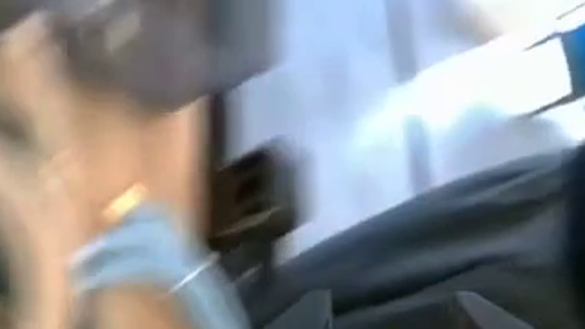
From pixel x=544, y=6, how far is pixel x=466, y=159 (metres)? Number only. 1.22
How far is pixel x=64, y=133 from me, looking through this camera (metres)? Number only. 0.31
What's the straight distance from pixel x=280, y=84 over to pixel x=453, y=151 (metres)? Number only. 1.05
